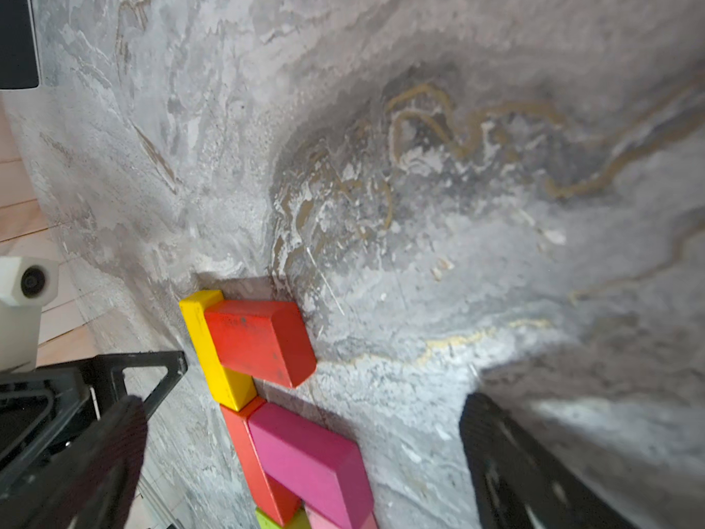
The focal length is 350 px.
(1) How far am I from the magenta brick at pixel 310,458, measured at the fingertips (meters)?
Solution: 0.063 meters
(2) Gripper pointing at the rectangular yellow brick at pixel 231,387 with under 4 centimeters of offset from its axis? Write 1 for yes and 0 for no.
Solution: 0
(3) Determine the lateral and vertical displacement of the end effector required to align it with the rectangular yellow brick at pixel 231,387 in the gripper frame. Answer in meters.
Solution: left: 0.041 meters / down: 0.067 meters
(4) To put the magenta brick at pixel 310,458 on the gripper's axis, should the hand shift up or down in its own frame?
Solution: down
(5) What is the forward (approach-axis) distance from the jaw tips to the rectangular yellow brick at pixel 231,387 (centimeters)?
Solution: 6.4 centimeters
